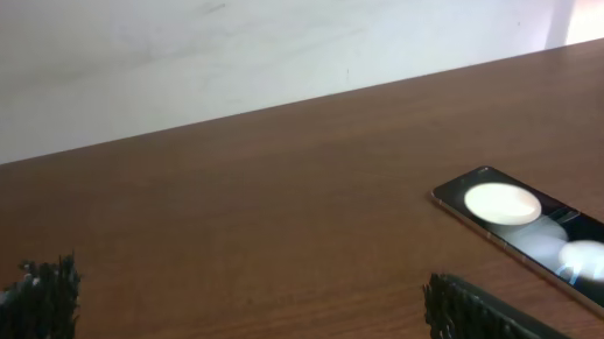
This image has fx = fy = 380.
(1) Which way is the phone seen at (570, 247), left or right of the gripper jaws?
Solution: Right.
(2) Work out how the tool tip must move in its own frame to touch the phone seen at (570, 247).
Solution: Right: 22.9 centimeters, down: 10.9 centimeters, forward: 14.7 centimeters.
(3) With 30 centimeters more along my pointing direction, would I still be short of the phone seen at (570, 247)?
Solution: No.
